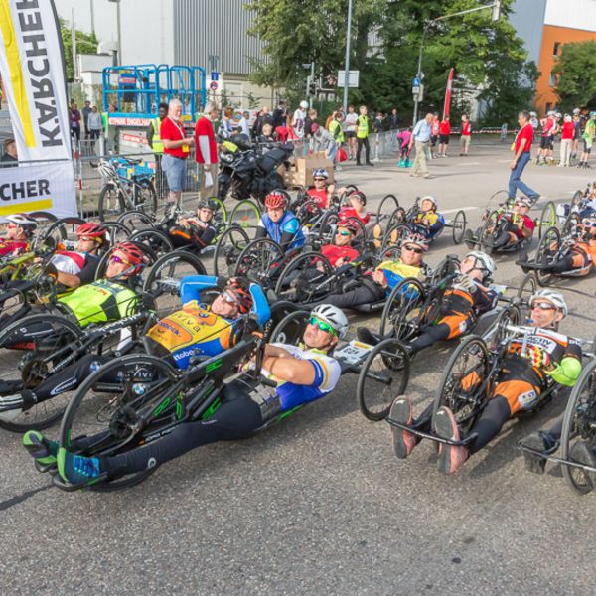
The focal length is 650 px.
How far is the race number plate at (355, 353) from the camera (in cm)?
519.1
